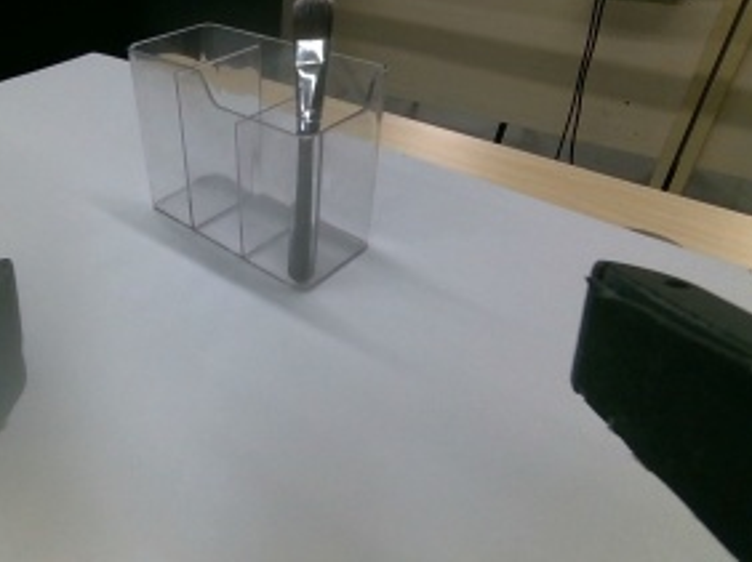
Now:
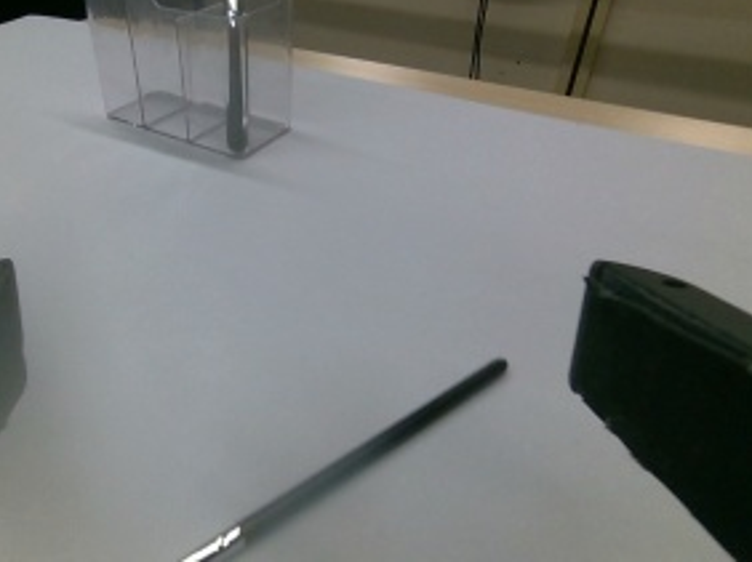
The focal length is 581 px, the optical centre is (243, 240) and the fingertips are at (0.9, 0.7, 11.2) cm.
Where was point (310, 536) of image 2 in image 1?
out of view
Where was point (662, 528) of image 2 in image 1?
out of view
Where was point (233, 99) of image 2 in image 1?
[300, 224]
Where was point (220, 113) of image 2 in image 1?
[282, 219]
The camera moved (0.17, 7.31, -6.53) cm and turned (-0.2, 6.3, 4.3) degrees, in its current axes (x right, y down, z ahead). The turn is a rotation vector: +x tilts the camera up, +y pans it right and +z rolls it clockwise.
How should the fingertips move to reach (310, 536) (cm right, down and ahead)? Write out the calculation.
Same point in image 1: out of view, so can't triangulate
Depth by eye: about 16.5 cm
Right of the camera = (x - centre x) * depth / focal length = (310 - 243) * 16.5 / 581 = 1.9 cm
Down from the camera = (y - centre y) * depth / focal length = (536 - 240) * 16.5 / 581 = 8.4 cm
From the fingertips = (right, down, depth) - fingertips = (1.9, 8.4, 16.5) - (0.9, 0.7, 11.2) = (1.0, 7.7, 5.3) cm
Would closing now pinch that exact spot? no
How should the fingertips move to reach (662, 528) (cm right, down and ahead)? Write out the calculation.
Same point in image 1: out of view, so can't triangulate
Depth by eye: about 16.2 cm
Right of the camera = (x - centre x) * depth / focal length = (662 - 243) * 16.2 / 581 = 11.7 cm
Down from the camera = (y - centre y) * depth / focal length = (528 - 240) * 16.2 / 581 = 8.0 cm
From the fingertips = (right, down, depth) - fingertips = (11.7, 8.0, 16.2) - (0.9, 0.7, 11.2) = (10.8, 7.3, 5.0) cm
Would closing now pinch that exact spot? no
